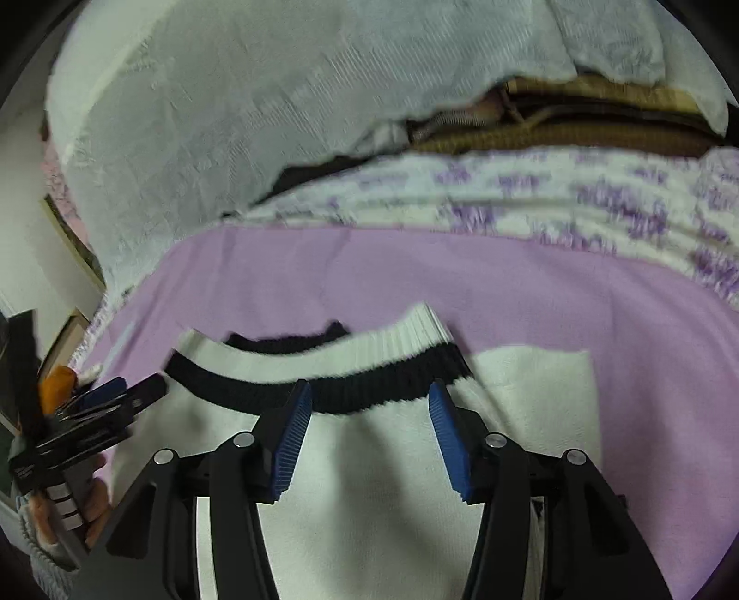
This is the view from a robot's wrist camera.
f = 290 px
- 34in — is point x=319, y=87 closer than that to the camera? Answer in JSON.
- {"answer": true}
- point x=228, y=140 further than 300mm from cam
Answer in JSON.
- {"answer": true}
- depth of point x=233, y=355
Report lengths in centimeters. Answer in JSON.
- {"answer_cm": 22.3}
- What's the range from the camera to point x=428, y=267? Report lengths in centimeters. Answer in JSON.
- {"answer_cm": 21.6}
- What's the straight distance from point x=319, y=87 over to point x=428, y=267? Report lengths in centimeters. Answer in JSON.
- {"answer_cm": 40.1}
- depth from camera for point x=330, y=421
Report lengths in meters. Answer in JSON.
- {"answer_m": 0.141}
